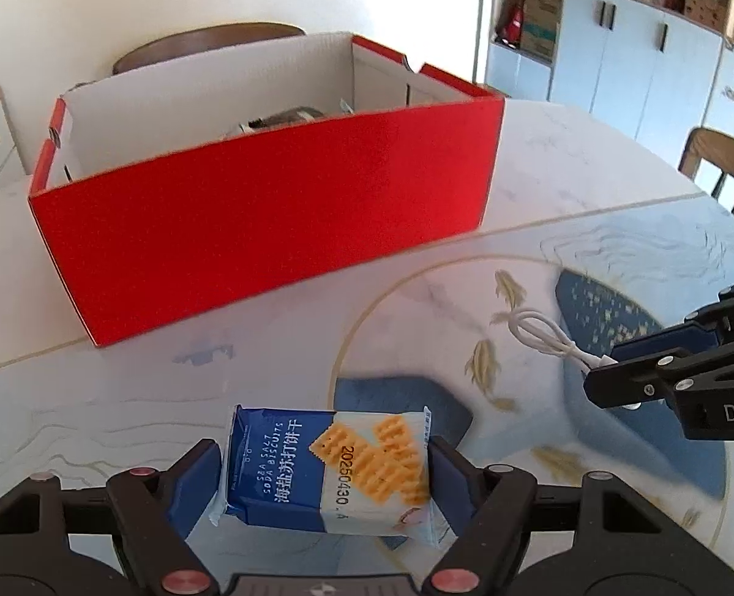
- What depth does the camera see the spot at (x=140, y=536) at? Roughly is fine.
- 6 cm
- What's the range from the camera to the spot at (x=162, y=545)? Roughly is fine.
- 6 cm
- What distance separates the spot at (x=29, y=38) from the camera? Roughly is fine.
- 70 cm
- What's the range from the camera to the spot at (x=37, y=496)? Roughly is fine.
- 7 cm
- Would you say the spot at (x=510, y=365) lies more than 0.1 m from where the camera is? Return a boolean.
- true
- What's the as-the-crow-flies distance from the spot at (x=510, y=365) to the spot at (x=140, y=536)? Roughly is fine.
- 22 cm
